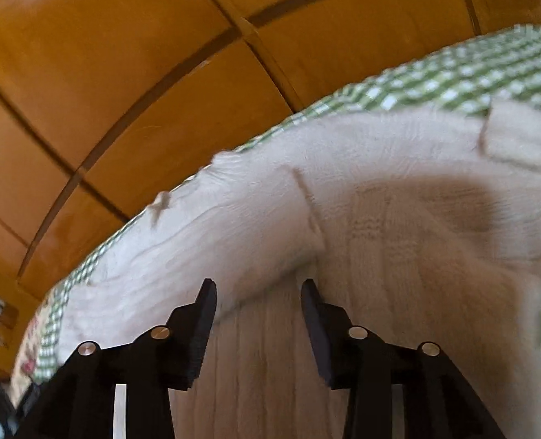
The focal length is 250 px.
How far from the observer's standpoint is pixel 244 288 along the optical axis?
6.00 inches

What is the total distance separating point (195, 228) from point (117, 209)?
0.930 ft

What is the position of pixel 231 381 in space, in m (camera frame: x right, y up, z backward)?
(-0.020, -0.088, -0.115)

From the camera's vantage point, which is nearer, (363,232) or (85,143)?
(363,232)

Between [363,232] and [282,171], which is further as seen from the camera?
[282,171]

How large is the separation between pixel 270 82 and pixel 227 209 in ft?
0.638

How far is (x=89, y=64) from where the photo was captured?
22.7cm

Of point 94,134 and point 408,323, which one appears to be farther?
point 94,134

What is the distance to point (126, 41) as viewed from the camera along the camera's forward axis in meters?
0.223

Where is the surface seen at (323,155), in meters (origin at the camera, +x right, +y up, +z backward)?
(0.042, 0.050, -0.188)

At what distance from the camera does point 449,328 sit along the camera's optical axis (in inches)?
3.21

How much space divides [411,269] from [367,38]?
31.2 cm

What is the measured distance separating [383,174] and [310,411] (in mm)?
142

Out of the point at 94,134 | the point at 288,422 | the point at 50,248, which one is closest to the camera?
the point at 288,422

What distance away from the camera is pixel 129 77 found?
25.8 centimetres

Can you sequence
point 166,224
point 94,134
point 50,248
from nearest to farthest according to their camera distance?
point 166,224 < point 94,134 < point 50,248

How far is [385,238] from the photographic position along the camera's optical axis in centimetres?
12.6

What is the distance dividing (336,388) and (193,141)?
0.347 meters

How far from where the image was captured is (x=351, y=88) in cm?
24.8

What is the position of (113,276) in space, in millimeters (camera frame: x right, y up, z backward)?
(-184, -66, -249)

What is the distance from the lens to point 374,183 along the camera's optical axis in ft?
0.494

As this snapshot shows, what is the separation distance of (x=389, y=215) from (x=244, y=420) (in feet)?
0.443

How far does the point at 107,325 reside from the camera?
196mm
